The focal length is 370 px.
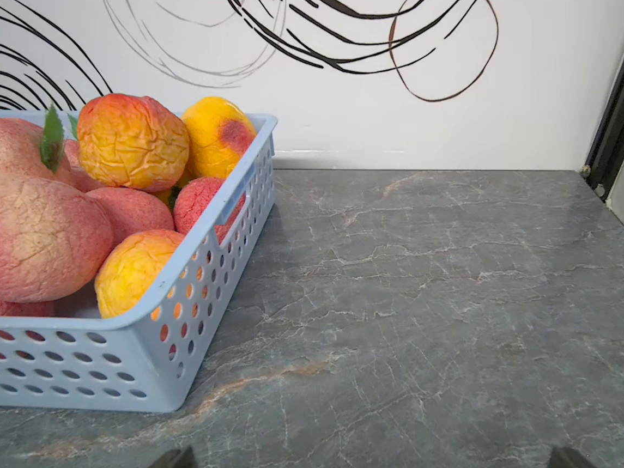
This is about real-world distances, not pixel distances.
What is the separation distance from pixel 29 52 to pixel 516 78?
0.582m

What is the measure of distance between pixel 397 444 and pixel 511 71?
16.12 inches

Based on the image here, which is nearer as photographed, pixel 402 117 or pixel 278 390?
pixel 278 390

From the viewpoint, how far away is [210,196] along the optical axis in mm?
305

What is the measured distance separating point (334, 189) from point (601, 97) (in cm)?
34.1

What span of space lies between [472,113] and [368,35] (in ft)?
0.498

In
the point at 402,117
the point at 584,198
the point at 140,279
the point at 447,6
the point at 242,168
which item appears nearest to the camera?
the point at 140,279

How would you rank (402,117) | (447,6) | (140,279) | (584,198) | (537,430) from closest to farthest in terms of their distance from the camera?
(537,430) < (140,279) < (584,198) < (447,6) < (402,117)

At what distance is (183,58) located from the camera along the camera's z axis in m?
0.480

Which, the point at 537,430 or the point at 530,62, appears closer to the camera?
the point at 537,430

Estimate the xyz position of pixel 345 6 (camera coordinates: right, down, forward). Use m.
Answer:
(0.040, -0.234, 0.419)

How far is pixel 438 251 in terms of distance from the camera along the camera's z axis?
0.315 m

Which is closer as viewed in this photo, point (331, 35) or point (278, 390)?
point (278, 390)

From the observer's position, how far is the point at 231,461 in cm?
19.9

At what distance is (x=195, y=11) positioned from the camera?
1.482ft

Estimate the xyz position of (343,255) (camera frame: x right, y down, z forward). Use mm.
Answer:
(29, 18, 326)

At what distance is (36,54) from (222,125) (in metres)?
0.333

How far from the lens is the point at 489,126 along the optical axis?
44.2 centimetres

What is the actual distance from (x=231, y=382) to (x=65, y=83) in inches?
18.01

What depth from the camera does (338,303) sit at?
11.04 inches

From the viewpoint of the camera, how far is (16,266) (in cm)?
20.9

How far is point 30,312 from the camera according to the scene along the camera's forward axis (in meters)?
0.244

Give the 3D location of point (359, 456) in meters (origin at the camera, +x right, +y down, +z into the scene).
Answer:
(0.026, 0.112, 0.189)
